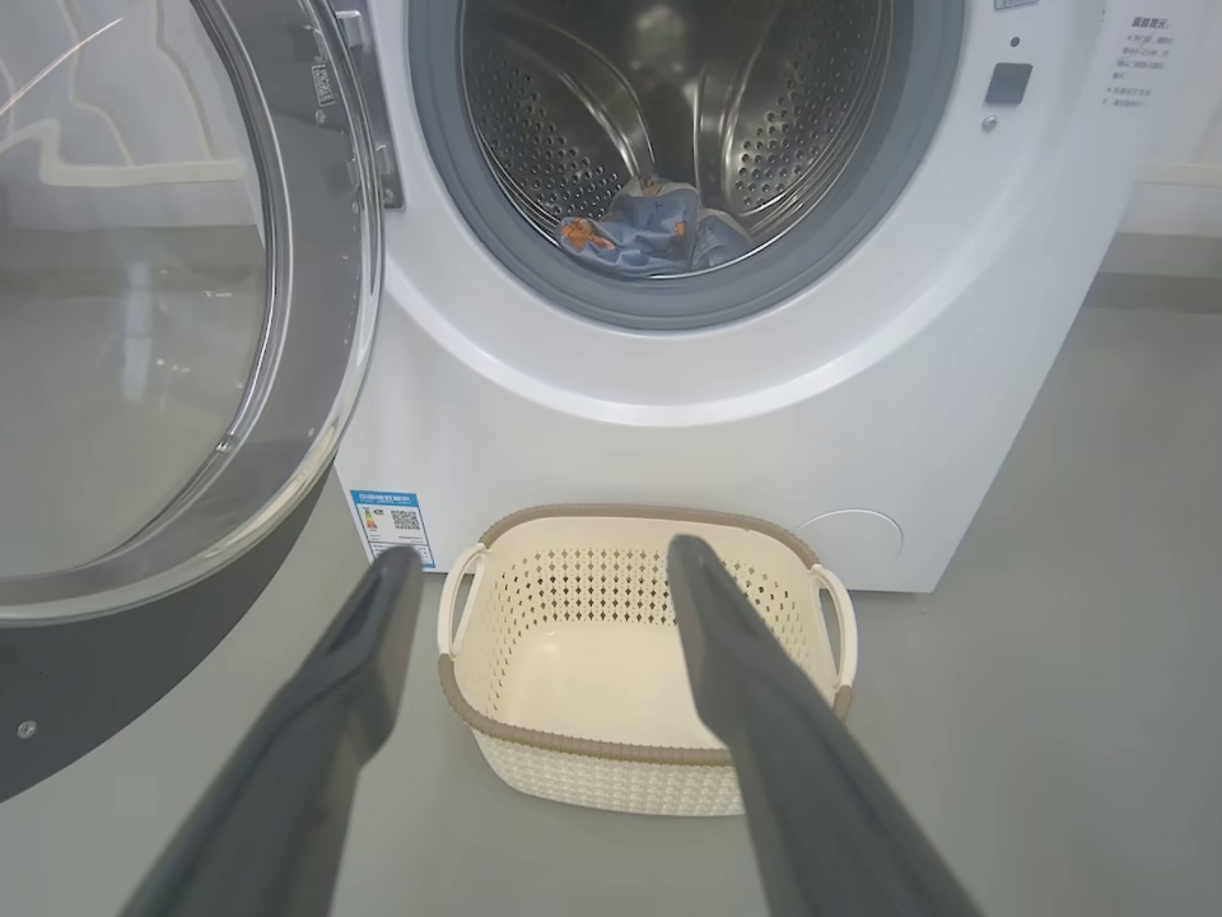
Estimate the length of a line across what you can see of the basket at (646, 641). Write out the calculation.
Real size ≈ 22.6 cm
Edges: (634, 811), (657, 509)
Size in the image = sqrt((657 - 634)^2 + (811 - 509)^2) = 303 px
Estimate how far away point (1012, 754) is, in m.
0.480
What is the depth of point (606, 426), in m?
0.499
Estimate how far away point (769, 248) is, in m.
0.441
